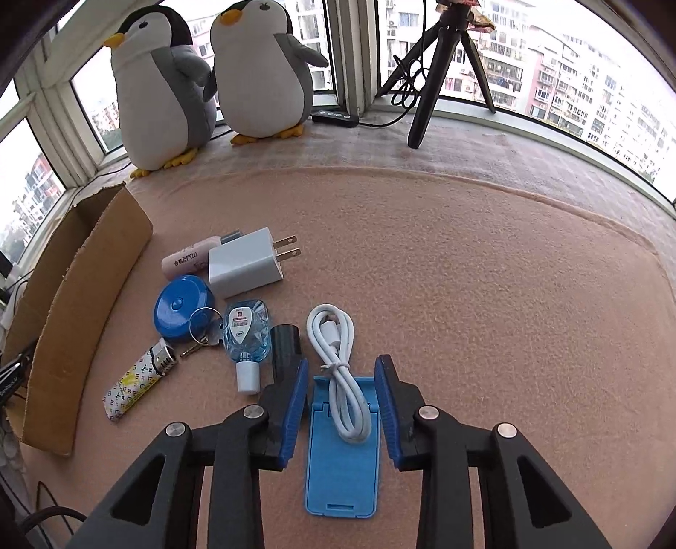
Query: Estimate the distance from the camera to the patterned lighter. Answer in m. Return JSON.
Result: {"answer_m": 0.129}
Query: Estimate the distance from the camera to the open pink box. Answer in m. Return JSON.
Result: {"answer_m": null}
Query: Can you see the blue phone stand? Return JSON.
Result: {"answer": true}
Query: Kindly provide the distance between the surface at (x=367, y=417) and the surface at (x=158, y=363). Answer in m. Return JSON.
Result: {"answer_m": 0.137}
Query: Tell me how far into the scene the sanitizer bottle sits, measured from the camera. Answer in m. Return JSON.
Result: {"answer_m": 0.138}
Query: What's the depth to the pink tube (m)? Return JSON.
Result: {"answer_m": 0.177}
